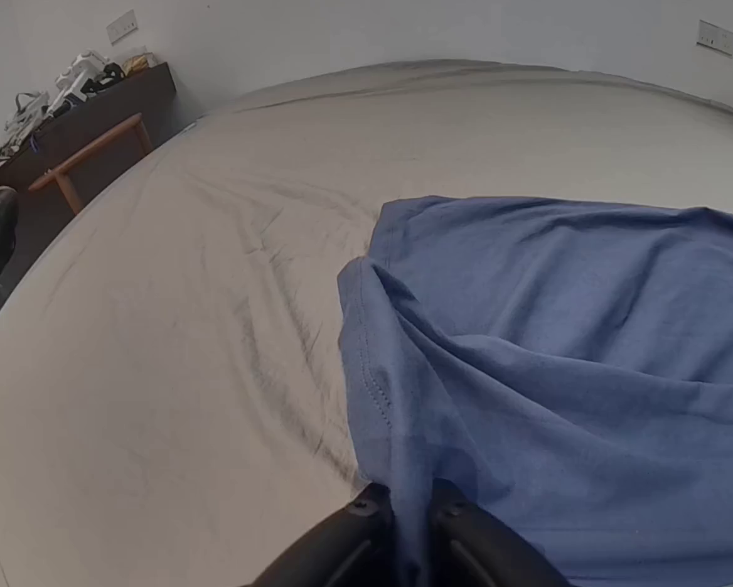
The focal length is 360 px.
Comparing how far the spot at pixel (271, 63) and the spot at pixel (554, 192) are from the camera, the nearer is the spot at pixel (554, 192).
From the camera's viewpoint, the closer of the spot at pixel (291, 425) and the spot at pixel (241, 89) is the spot at pixel (291, 425).
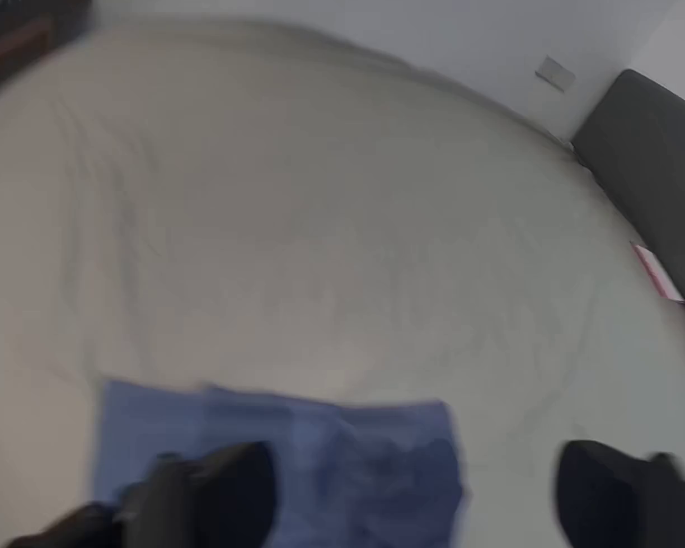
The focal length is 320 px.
Comparing how far the spot at pixel (662, 322) and the spot at pixel (500, 30) are from the camera, the nearer is the spot at pixel (662, 322).
From the camera's viewpoint, the closer of the spot at pixel (481, 487) and the spot at pixel (427, 520) is the spot at pixel (427, 520).
